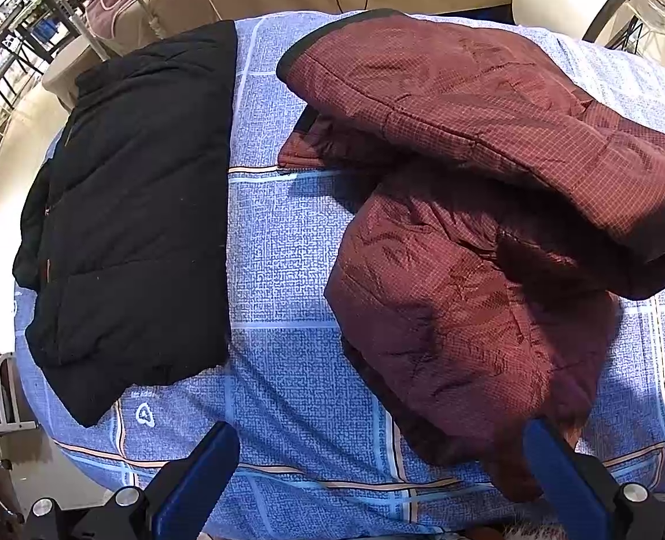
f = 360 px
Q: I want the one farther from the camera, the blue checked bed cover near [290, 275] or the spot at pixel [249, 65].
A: the spot at pixel [249, 65]
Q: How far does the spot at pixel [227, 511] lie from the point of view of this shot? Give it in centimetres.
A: roughly 27.2 centimetres
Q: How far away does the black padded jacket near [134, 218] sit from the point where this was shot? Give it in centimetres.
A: roughly 31.5 centimetres
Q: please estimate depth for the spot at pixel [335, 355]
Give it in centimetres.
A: roughly 30.5 centimetres
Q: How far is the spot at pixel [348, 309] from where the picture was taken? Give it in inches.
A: roughly 9.5 inches
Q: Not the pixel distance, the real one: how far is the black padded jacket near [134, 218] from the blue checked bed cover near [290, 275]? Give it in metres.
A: roughly 0.172 metres
